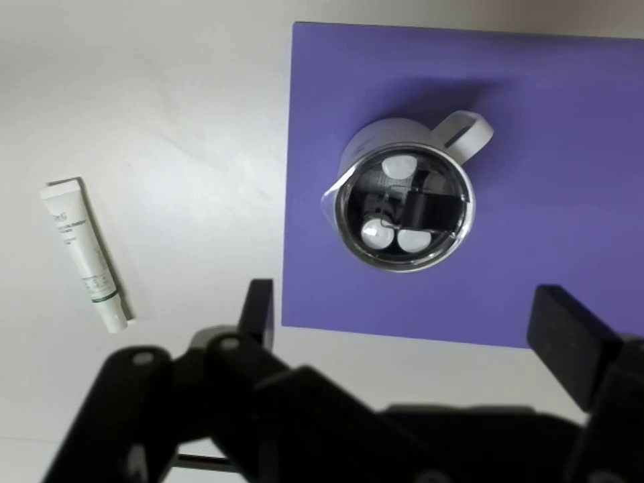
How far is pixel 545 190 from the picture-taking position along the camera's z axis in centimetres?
39.6

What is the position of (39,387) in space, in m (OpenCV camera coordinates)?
(-0.297, 0.154, 0.512)

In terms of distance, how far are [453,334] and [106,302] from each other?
1.040 ft

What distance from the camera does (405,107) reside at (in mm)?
378

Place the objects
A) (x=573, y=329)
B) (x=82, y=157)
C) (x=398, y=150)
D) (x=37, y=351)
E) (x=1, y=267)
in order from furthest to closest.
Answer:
(x=37, y=351)
(x=1, y=267)
(x=82, y=157)
(x=398, y=150)
(x=573, y=329)

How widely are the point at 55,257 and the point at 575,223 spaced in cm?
45.5

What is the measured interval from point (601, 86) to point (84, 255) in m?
0.435

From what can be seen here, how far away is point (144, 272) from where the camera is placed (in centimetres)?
45.0

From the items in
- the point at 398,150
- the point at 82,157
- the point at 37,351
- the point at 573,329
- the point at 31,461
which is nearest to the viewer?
the point at 573,329

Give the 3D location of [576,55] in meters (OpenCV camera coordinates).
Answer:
(0.182, -0.133, 0.356)

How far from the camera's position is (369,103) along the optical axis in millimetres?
378

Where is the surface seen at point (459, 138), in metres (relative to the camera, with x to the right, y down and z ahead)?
(0.086, -0.064, 0.309)

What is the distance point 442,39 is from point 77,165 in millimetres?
310

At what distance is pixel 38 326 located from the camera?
481 mm

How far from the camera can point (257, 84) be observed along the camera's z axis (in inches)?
14.91

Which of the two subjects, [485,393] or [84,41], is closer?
[84,41]

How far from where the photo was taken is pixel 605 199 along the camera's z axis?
0.395m

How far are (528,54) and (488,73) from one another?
0.030 metres

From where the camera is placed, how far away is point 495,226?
41.0cm

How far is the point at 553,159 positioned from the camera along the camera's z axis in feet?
1.265

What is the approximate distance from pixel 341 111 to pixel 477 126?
113mm

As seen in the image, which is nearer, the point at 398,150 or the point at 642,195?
the point at 398,150

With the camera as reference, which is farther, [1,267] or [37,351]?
[37,351]
